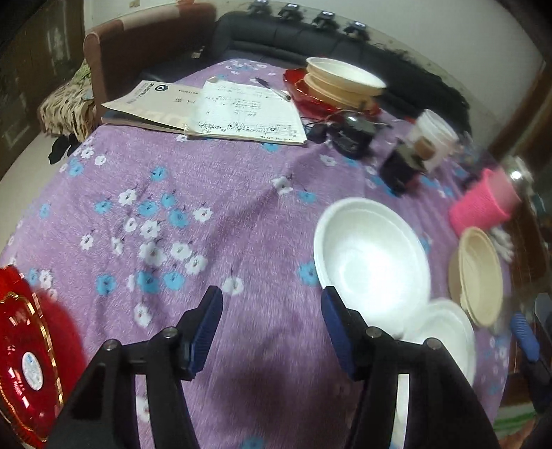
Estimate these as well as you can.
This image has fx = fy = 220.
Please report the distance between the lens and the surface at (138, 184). 20.8 centimeters
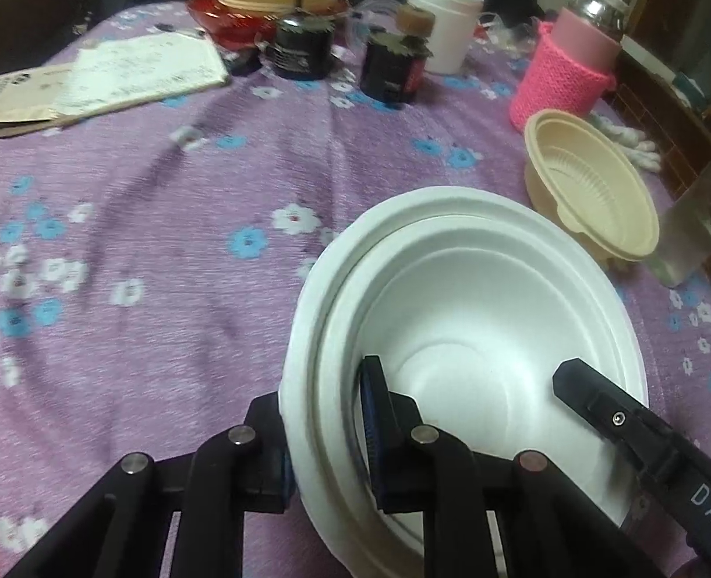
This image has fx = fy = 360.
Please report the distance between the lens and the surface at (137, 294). 15.9 centimeters
